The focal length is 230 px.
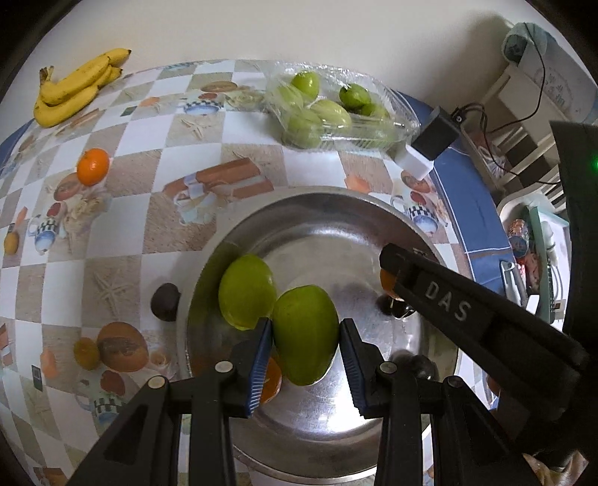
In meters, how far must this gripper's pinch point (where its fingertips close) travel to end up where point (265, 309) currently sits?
0.027

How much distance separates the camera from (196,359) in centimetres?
12.3

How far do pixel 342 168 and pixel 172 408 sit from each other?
0.257m

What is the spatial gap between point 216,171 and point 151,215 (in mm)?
75

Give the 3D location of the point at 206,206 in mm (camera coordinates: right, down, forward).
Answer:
(-84, -49, 185)

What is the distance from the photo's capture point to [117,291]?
142 millimetres

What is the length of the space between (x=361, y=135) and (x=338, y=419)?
280 mm

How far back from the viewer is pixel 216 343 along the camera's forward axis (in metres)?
0.149

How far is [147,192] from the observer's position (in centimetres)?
17.3

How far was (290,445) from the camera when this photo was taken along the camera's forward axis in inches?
5.13

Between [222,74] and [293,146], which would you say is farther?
[222,74]

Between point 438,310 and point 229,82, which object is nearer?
point 438,310

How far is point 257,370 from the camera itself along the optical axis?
78 millimetres

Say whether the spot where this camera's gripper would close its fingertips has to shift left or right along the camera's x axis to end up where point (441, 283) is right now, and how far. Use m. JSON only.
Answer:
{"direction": "right", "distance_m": 0.044}

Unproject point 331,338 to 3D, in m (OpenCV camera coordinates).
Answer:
(0.014, 0.036, 0.106)

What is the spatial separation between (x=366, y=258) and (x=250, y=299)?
11.6 centimetres

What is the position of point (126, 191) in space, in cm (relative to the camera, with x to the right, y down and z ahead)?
(-17.3, -7.0, 16.7)

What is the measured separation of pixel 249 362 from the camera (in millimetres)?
78

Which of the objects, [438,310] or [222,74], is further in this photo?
[222,74]

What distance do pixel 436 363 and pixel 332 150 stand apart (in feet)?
0.838

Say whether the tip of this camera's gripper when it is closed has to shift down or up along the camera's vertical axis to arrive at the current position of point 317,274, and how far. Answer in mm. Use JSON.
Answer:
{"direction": "up", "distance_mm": 25}

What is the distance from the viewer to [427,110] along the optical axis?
394 millimetres

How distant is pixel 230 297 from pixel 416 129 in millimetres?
291

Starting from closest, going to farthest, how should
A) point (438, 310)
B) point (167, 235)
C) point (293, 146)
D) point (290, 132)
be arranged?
point (438, 310), point (167, 235), point (290, 132), point (293, 146)

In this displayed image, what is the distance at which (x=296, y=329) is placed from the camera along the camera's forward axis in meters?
0.105

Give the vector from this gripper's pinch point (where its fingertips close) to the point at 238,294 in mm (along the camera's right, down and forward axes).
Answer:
(-40, -15, 9)

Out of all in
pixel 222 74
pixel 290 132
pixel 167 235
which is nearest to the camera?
pixel 167 235
